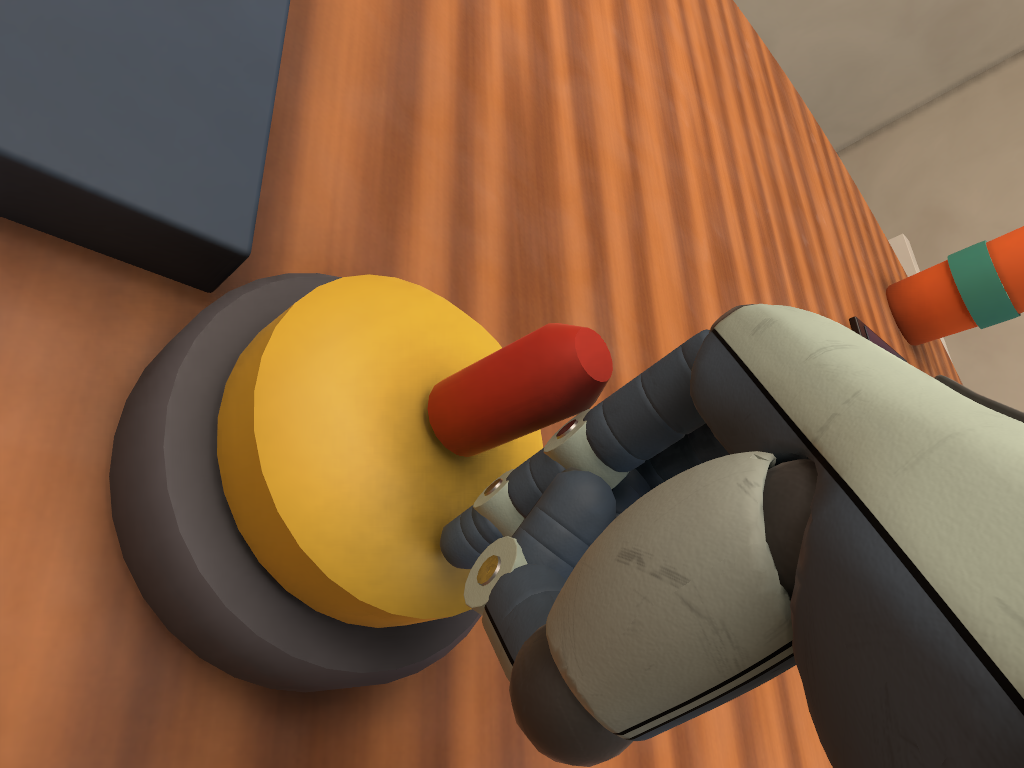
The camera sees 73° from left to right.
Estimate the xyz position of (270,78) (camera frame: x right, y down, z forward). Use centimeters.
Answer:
(-7.6, -9.6, 21.6)

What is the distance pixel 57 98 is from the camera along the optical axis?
0.165 meters

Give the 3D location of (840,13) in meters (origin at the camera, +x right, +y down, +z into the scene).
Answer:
(1.250, -1.409, 2.628)

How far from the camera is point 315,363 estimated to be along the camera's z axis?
15.1 cm

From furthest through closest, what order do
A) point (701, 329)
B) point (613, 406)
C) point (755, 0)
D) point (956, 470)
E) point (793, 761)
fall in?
point (755, 0), point (701, 329), point (793, 761), point (613, 406), point (956, 470)

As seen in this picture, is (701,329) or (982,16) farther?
(982,16)

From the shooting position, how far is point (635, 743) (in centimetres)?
26.8

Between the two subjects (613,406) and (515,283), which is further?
(515,283)

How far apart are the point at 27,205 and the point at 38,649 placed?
10.3 cm

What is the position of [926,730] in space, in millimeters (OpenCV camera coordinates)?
(33, 28, 55)

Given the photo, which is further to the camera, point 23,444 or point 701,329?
point 701,329

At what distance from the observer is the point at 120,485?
0.161 meters

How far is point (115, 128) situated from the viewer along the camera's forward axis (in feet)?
0.568

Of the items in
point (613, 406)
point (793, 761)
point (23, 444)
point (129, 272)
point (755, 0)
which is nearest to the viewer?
point (613, 406)

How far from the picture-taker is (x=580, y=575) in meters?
0.089

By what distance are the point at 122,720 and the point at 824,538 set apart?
15.7 cm

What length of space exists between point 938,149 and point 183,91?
3.469 metres

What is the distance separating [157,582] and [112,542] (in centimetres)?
1.9

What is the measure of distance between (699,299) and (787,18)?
272.5 cm

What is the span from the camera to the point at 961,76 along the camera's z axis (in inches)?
114.74

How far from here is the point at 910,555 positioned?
0.060 meters

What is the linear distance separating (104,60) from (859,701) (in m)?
0.210

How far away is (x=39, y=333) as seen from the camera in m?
0.168
